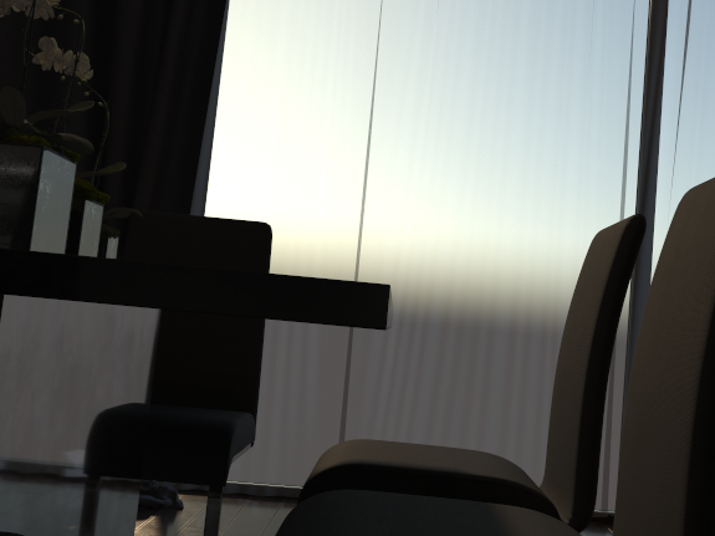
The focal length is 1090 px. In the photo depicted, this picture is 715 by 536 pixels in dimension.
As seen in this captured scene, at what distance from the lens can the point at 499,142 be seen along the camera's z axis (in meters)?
4.56

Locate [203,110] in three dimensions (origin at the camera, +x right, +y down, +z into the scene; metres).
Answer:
(-0.61, -0.62, 4.32)

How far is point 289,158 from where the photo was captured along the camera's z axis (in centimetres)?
449

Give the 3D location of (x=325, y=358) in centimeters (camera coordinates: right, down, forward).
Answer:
(-13, 37, 449)

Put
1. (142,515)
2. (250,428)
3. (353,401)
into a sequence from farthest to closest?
(353,401)
(142,515)
(250,428)

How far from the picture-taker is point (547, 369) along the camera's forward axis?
14.9ft

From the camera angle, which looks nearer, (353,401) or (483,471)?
(483,471)

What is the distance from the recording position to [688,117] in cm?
462

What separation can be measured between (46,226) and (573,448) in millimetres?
985

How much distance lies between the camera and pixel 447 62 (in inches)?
179

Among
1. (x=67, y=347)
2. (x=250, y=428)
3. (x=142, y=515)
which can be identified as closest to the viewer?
(x=67, y=347)

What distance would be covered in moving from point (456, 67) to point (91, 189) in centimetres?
313

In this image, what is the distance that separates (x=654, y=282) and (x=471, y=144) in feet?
9.97

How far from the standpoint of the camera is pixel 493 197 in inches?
179

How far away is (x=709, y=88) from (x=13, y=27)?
291 cm

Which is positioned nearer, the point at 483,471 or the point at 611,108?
the point at 483,471

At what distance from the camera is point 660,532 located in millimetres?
1277

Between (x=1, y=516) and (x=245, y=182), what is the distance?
10.4ft

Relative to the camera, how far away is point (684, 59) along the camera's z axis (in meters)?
4.57

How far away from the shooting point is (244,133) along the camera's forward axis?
454 cm

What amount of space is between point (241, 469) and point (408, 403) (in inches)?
28.1

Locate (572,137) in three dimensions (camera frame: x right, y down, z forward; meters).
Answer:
(0.91, -0.55, 4.58)

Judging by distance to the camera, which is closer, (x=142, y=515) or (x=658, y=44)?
(x=142, y=515)
